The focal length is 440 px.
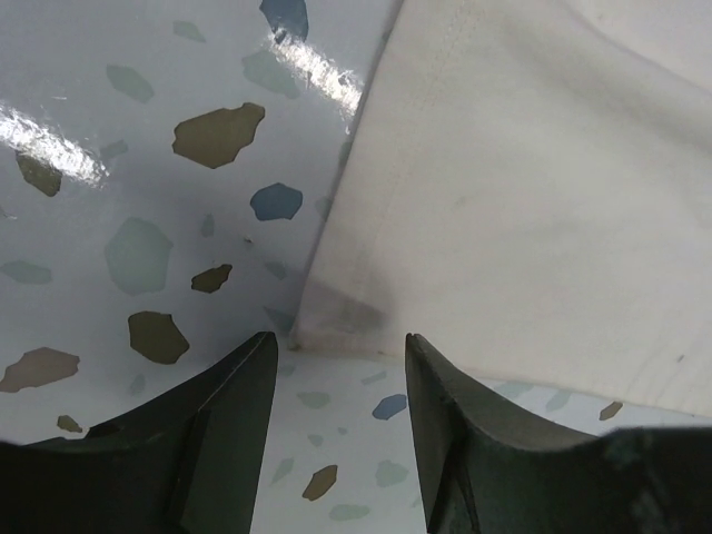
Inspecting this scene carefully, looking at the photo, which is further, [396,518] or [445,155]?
[396,518]

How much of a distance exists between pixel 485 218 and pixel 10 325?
155 mm

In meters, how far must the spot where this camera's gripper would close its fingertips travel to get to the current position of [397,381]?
0.042

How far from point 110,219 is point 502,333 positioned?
0.498 feet

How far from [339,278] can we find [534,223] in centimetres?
8.0

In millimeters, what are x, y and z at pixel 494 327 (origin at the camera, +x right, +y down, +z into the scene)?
(56, 24, 184)

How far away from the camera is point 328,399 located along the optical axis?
0.555 feet

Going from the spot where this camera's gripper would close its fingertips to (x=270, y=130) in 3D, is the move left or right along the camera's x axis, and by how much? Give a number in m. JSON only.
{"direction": "left", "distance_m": 0.018}

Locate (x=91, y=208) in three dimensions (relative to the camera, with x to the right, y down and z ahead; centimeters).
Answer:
(-7.4, -1.7, 11.7)

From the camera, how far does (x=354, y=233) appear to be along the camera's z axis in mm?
146

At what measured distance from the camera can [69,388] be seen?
0.440 feet

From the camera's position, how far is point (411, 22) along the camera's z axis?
0.126 metres

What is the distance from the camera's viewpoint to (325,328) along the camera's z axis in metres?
0.156

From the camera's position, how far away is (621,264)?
0.639ft

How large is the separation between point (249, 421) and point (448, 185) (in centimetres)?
9.8

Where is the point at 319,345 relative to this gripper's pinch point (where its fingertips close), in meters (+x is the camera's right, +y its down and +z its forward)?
(-0.008, 0.003, 0.010)

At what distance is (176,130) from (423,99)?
0.242 ft

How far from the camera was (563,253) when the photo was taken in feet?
0.591

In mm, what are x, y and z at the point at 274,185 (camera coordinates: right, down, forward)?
(-27, -26, 131)

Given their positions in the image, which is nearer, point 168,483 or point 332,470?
point 168,483

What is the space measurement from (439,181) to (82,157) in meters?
0.106

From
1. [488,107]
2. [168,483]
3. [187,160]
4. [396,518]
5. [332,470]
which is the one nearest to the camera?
[168,483]

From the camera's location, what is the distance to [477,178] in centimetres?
15.3

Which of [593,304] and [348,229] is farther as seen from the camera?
[593,304]

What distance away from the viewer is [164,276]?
0.428 ft

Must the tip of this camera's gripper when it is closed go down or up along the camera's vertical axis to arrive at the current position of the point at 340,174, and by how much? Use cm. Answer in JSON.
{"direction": "up", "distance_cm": 5.5}

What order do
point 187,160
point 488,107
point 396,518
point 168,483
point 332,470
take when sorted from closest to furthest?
point 168,483 → point 187,160 → point 488,107 → point 332,470 → point 396,518
